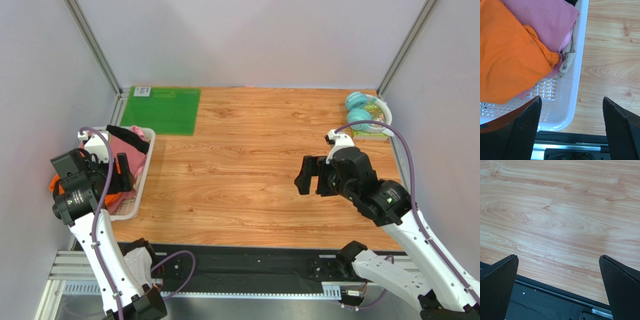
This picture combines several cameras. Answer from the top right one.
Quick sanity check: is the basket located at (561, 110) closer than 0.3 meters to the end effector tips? Yes.
